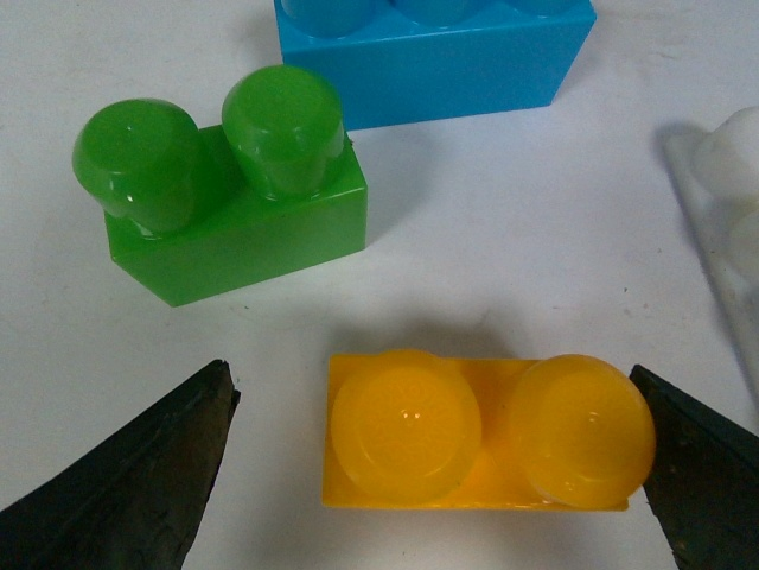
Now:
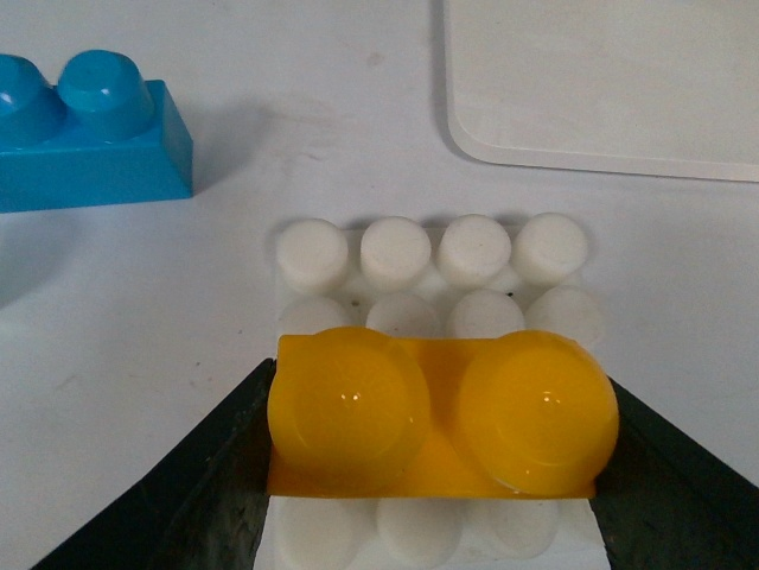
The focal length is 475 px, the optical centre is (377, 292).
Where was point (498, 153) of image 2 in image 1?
out of view
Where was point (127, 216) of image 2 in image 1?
[484, 129]
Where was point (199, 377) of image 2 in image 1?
[633, 304]
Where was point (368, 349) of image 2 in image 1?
moved
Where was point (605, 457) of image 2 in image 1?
on the gripper
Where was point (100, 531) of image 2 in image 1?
on the gripper
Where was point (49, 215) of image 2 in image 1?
[396, 131]
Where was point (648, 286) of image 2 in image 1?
out of view
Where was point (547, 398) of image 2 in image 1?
moved
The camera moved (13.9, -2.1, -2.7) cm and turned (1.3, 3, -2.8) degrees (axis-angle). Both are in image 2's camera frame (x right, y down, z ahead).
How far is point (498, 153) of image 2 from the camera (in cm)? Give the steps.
Same point in image 1: out of view, so can't triangulate
Depth by eye ≈ 21.5 cm
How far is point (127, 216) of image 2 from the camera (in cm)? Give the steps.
Same point in image 1: (484, 129)
Lens distortion: small
Without the rotation = (484, 129) rotated by (-1.3, -3, 2.8) degrees = (465, 147)
Shift in x = 465 − 127 = 338 px
Pixels from centre = 465 − 377 = 88 px
Depth = (focal length × move right − pixels from centre × move ahead) ÷ shift = (475 × 13.9 − 88 × (-2.7)) ÷ 338 = (6602.5 − (-237.6)) ÷ 338 = 6840.1 ÷ 338 = 20.2 cm
